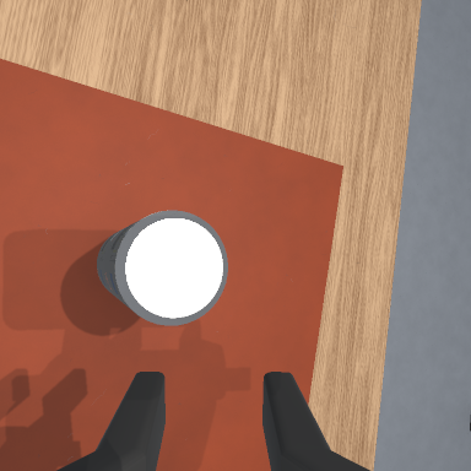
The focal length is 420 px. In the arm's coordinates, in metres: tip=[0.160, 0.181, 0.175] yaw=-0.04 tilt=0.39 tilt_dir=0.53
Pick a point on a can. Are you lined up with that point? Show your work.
Can: pixel (164, 268)
Going straight down, the gripper lands at: (115, 304)
Offset right in the image ≈ 0.007 m
Offset up in the image ≈ 0.030 m
Image right, in the arm's axes = (cos(yaw), sin(yaw)) = (cos(-0.04), sin(-0.04)) = (0.999, -0.040)
Image up, in the arm's axes = (-sin(yaw), cos(yaw)) = (0.040, 0.999)
Move = offset right × image right + offset up × image up = 0.007 × (0.999, -0.040) + 0.030 × (0.040, 0.999) = (0.008, 0.030) m
Target = tip + move = (0.160, 0.181) + (0.008, 0.030) = (0.168, 0.211) m
Length of the move = √(0.008² + 0.030²) = 0.031 m
Lined up (within 0.02 m)? 0.031 ≥ 0.02, so no
